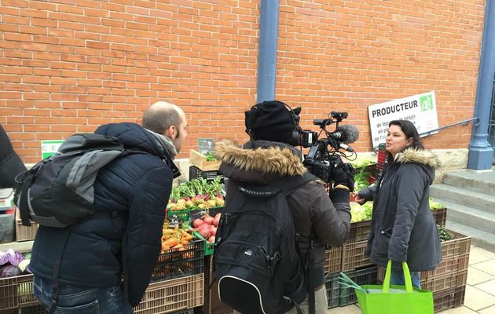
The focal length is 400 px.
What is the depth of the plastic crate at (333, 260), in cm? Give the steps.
Opposite edges: (333, 247), (332, 273)
Real size ≈ 26.3 cm
Size in pixels = √((333 − 332)² + (273 − 247)²) = 26 px
Distance = focal length × real size / size in pixels = 400 × 26.3 / 26 = 404.6 cm
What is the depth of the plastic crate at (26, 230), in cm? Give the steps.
Opposite edges: (15, 230), (37, 230)
Real size ≈ 21.2 cm
Size in pixels = 37 − 15 = 22 px
Distance = focal length × real size / size in pixels = 400 × 21.2 / 22 = 385.5 cm
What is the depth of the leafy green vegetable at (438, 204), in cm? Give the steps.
Opposite edges: (429, 199), (445, 207)
Real size ≈ 21.5 cm
Size in pixels = √((445 − 429)² + (207 − 199)²) = 18 px
Distance = focal length × real size / size in pixels = 400 × 21.5 / 18 = 477.8 cm
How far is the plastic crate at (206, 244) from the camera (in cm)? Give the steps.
Opposite edges: (196, 231), (208, 255)
Real size ≈ 24.1 cm
Size in pixels = √((208 − 196)² + (255 − 231)²) = 27 px
Distance = focal length × real size / size in pixels = 400 × 24.1 / 27 = 357.0 cm
